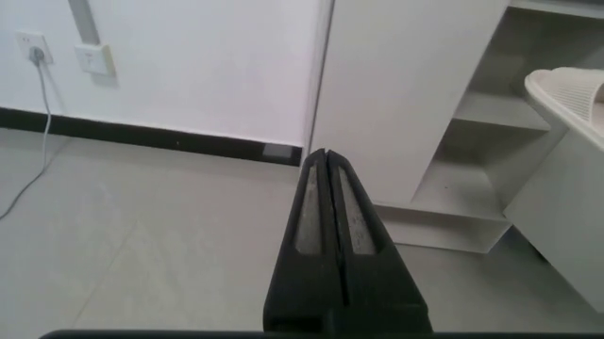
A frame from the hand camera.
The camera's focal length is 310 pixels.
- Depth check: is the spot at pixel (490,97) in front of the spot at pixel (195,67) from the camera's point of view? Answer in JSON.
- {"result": true}
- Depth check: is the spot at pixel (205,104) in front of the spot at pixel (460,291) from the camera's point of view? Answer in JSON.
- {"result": false}
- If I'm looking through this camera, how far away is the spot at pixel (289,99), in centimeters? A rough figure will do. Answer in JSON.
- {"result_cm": 91}
